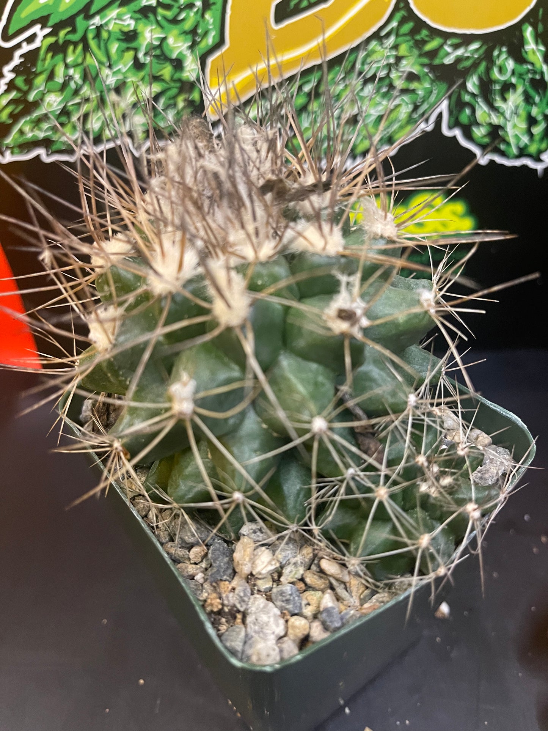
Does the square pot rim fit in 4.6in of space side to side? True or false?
true
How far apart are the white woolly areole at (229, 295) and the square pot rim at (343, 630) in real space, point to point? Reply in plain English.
It's about 2.8in.
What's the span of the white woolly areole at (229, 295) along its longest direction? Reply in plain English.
0.5in, roughly.
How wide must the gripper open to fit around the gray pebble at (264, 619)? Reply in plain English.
That'd be about 0.3in.
